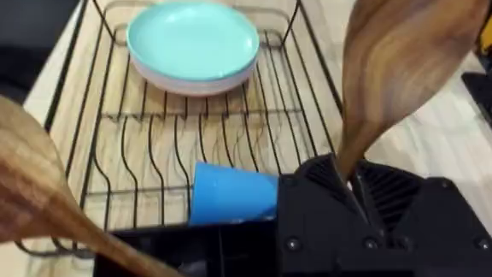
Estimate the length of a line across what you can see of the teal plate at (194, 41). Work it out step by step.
Actual size ≈ 17.5 cm
Edges: (127, 41), (259, 41)
Size in the image = 259 - 127 = 132 px
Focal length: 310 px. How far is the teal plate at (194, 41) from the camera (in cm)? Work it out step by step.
Depth = focal length × actual size / size in the image = 310 × 17.5 / 132 = 41.1 cm
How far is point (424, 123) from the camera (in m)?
0.499
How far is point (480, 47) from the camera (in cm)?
188.5
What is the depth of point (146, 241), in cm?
22.7
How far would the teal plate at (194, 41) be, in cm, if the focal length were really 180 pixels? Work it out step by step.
Depth = focal length × actual size / size in the image = 180 × 17.5 / 132 = 23.9 cm
